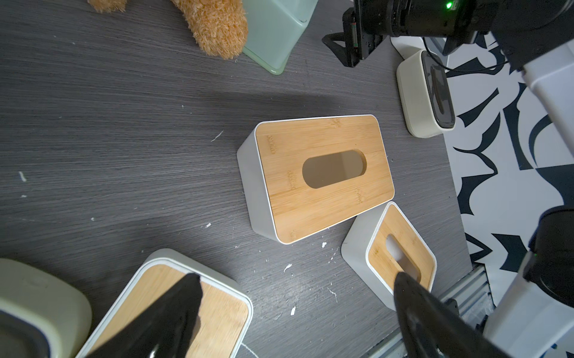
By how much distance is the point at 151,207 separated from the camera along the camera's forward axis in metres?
0.240

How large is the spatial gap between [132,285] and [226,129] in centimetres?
20.0

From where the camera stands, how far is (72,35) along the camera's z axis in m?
0.228

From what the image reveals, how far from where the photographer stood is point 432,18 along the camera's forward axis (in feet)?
0.668

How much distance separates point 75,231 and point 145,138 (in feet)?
0.369

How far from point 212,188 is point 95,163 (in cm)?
12.4

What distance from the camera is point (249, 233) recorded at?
0.956 feet

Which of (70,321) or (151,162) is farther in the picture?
(151,162)

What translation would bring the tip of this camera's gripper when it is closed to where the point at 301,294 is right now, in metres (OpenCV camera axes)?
(0.014, 0.130, 0.221)

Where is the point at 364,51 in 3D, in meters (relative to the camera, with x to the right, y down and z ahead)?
(0.100, -0.159, 0.281)

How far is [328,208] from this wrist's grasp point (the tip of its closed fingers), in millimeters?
157

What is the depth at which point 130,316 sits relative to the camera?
17.0 centimetres

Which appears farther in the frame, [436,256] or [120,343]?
[436,256]

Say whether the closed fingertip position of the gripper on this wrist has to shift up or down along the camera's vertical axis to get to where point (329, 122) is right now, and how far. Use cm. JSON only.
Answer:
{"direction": "up", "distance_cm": 11.3}

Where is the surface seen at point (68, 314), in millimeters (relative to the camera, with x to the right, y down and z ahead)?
(-186, 111, 167)

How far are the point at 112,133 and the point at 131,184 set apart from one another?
2.35 inches

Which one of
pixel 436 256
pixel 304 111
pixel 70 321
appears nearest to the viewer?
pixel 70 321

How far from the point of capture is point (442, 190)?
0.579 meters

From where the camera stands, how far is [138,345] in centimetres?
6.1

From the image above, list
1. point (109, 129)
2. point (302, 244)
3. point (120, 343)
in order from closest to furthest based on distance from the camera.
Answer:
point (120, 343) → point (109, 129) → point (302, 244)

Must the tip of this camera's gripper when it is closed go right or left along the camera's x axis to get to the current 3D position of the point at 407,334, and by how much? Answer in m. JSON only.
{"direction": "right", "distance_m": 0.048}

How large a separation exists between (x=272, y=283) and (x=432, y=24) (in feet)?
1.165

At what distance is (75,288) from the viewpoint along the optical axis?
7.91 inches

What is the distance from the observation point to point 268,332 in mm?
282

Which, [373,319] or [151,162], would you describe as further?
[373,319]

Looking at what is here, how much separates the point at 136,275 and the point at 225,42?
0.804 ft

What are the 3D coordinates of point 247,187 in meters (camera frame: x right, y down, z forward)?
(-0.061, 0.020, 0.273)
